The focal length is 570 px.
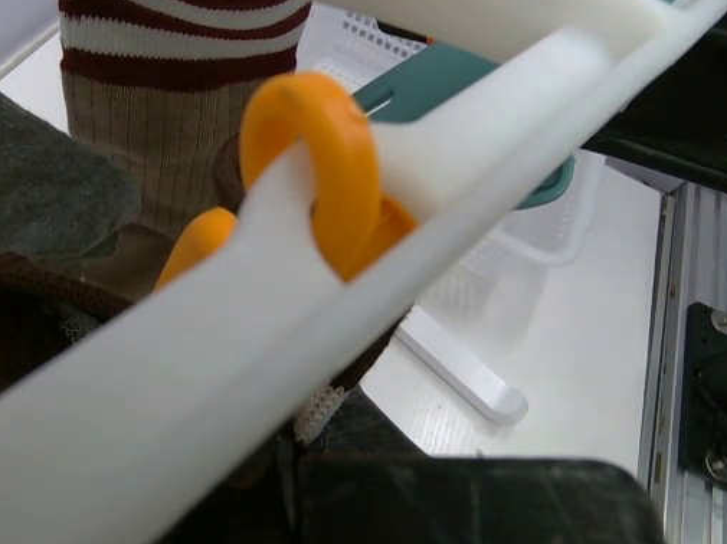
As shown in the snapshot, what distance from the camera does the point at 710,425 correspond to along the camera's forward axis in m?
0.557

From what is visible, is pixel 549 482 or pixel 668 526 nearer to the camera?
pixel 549 482

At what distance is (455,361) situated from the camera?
0.497 m

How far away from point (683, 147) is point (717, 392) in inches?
21.33

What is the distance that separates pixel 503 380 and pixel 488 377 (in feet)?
0.044

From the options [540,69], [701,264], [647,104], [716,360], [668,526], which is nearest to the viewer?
[540,69]

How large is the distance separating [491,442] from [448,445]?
0.136 ft

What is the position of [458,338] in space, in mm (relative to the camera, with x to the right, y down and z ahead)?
(89, 64, 535)

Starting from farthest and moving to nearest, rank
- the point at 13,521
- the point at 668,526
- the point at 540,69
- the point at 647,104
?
the point at 668,526
the point at 647,104
the point at 540,69
the point at 13,521

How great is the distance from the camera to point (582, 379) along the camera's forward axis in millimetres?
556

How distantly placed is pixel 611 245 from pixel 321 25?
43.0cm

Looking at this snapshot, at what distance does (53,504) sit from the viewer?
0.102 feet

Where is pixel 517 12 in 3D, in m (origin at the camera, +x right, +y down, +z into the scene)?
(0.022, -0.038, 0.084)

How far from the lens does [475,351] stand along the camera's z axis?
0.535 meters

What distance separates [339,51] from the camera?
2.202 ft

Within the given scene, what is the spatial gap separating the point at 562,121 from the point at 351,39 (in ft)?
2.184

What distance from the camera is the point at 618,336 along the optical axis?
0.599 metres

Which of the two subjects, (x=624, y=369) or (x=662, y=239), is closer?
(x=624, y=369)

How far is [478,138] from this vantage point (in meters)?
0.070

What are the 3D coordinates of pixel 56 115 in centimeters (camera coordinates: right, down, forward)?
(-29.6, -15.1, 53.1)

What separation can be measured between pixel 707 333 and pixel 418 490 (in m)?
0.695

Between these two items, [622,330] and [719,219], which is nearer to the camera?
[622,330]

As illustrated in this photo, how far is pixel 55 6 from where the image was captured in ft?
1.950
